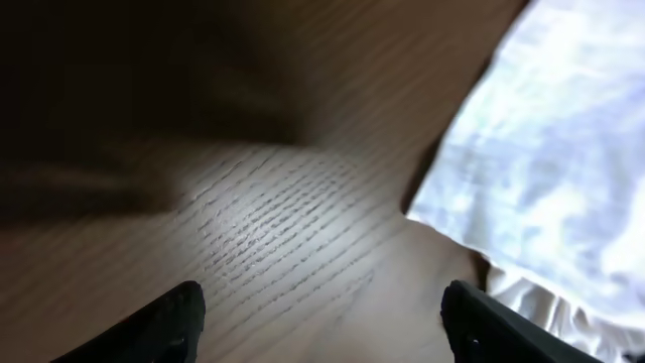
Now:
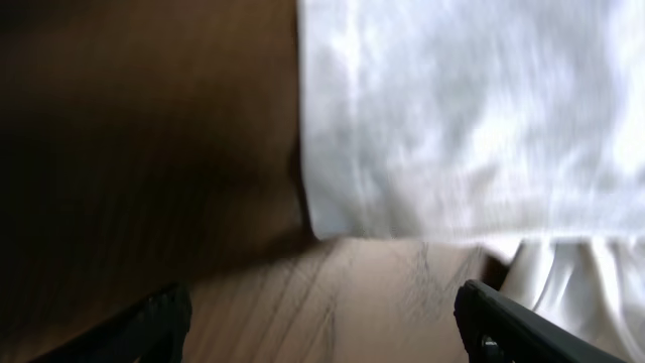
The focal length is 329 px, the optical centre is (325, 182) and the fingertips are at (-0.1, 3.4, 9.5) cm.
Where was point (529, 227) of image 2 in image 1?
[541, 274]
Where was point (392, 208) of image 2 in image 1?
[477, 221]
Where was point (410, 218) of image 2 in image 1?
[485, 235]
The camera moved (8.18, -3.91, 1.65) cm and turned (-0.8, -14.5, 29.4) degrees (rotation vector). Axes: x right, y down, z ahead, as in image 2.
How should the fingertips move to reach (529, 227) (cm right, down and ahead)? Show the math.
Match in image 1: (541, 274)
Lens distortion: small
With the camera's turn undone = (541, 274) rotated by (0.8, 14.5, -29.4) degrees = (707, 120)
Shift in x = 707 − 529 = 178 px
Pixels from centre = 707 − 325 = 382 px
Depth = (focal length × move right − pixels from centre × move ahead) ÷ shift = (329 × 8.18 − 382 × 1.65) ÷ 178 = (2691.22 − 630.3) ÷ 178 = 2060.92 ÷ 178 = 11.6 cm
Right of the camera = (x − centre x) × depth ÷ focal length = (529 − 325) × 11.6 ÷ 329 = 7.2 cm
Down from the camera = (y − centre y) × depth ÷ focal length = (227 − 182) × 11.6 ÷ 329 = 1.6 cm
From the fingertips = (right, down, depth) − fingertips = (7.2, 1.6, 11.6) − (-0.1, 3.4, 9.5) = (7.3, -1.8, 2.1) cm
Between the fingers? no
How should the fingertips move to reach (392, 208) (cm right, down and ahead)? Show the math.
Match in image 1: (477, 221)
Lens distortion: small
With the camera's turn undone = (477, 221) rotated by (0.8, 14.5, -29.4) degrees = (589, 106)
Shift in x = 589 − 392 = 197 px
Pixels from centre = 589 − 325 = 264 px
Depth = (focal length × move right − pixels from centre × move ahead) ÷ shift = (329 × 8.18 − 264 × 1.65) ÷ 197 = (2691.22 − 435.6) ÷ 197 = 2255.62 ÷ 197 = 11.4 cm
Right of the camera = (x − centre x) × depth ÷ focal length = (392 − 325) × 11.4 ÷ 329 = 2.3 cm
Down from the camera = (y − centre y) × depth ÷ focal length = (208 − 182) × 11.4 ÷ 329 = 0.9 cm
From the fingertips = (right, down, depth) − fingertips = (2.3, 0.9, 11.4) − (-0.1, 3.4, 9.5) = (2.4, -2.5, 1.9) cm
Between the fingers? no
